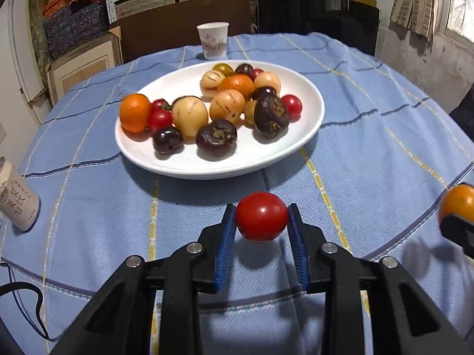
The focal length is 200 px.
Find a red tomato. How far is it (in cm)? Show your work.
Position in the image: (261, 214)
Endpoints: (242, 235), (279, 198)
Apparent size = √((279 − 242)² + (235 − 198)²) = 52 px
True size ≈ 3.0 cm
Distance from the camera = focal length × true size / apparent size = 200 × 3.0 / 52 = 11.5 cm
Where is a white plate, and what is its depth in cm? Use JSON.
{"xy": [248, 153], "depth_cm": 20.2}
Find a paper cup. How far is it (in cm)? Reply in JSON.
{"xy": [213, 34], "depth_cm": 37.1}
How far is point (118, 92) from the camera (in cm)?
33.2
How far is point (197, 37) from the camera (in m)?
1.031
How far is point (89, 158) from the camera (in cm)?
20.3
